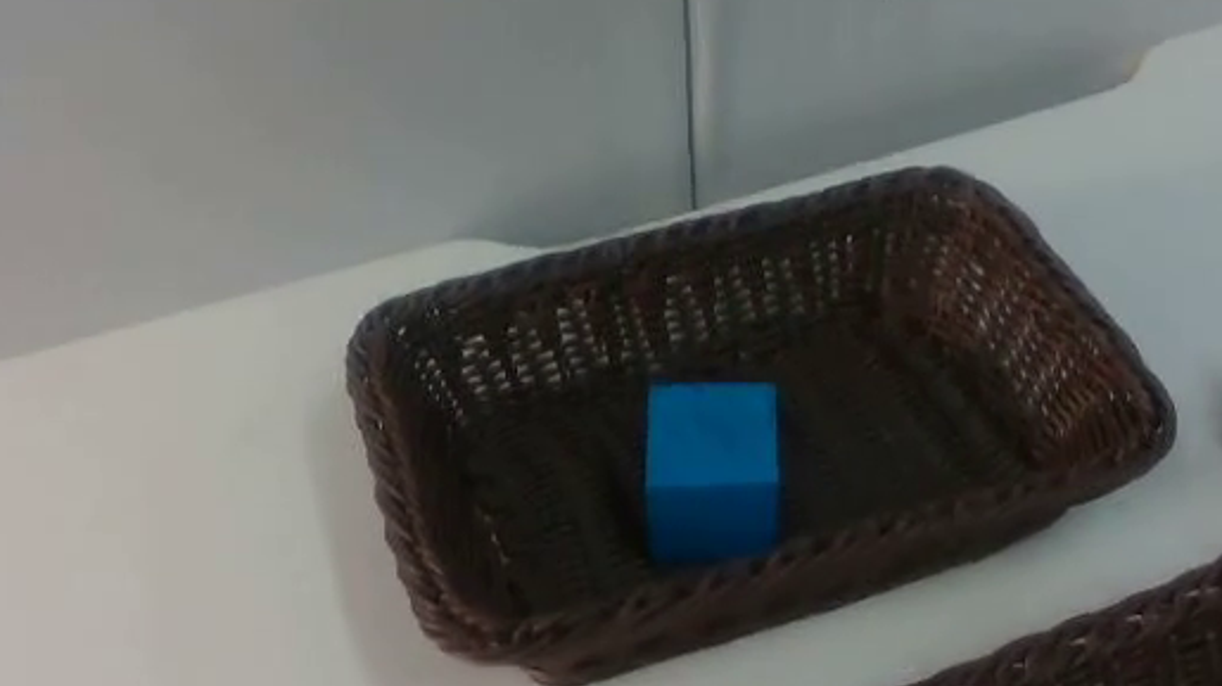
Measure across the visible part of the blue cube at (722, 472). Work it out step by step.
Real size ≈ 4.9 cm
Edge pixels: (646, 472), (779, 472)
Size in pixels = 779 − 646 = 133 px
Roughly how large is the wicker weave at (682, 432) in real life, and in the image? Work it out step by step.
Real size ≈ 29.3 cm
Edge pixels: (387, 520), (1099, 308)
Size in pixels = √((1099 − 387)² + (520 − 308)²) = 743 px
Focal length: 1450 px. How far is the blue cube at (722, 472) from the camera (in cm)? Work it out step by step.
Distance = focal length × real size ÷ size in pixels = 1450 × 4.9 ÷ 133 = 53.4 cm
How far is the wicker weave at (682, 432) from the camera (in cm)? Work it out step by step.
Distance = focal length × real size ÷ size in pixels = 1450 × 29.3 ÷ 743 = 57.2 cm
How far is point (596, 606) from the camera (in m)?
0.488
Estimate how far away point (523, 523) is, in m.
0.585
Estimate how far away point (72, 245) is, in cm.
65.2
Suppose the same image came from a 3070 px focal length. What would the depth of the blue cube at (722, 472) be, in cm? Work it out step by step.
Distance = focal length × real size ÷ size in pixels = 3070 × 4.9 ÷ 133 = 113.1 cm
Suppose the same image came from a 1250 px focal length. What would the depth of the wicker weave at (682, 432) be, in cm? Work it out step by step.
Distance = focal length × real size ÷ size in pixels = 1250 × 29.3 ÷ 743 = 49.3 cm
